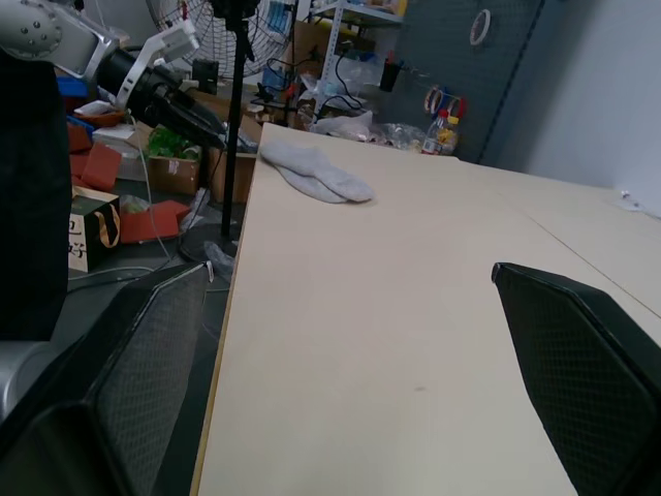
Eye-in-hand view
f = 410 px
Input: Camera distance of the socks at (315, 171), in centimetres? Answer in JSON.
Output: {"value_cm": 52.5}
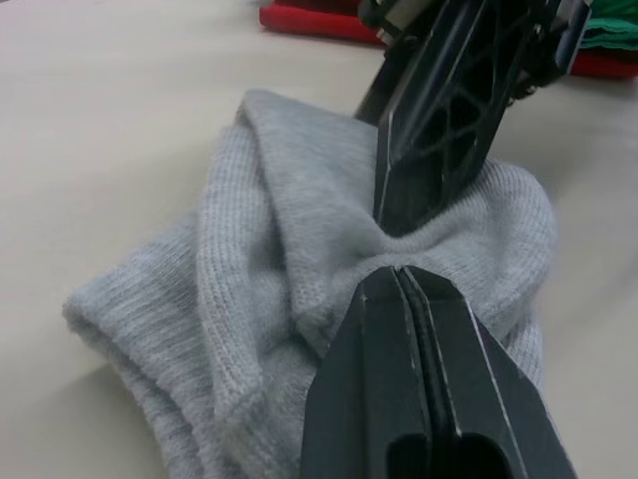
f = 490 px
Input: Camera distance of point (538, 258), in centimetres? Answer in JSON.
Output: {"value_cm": 10.4}
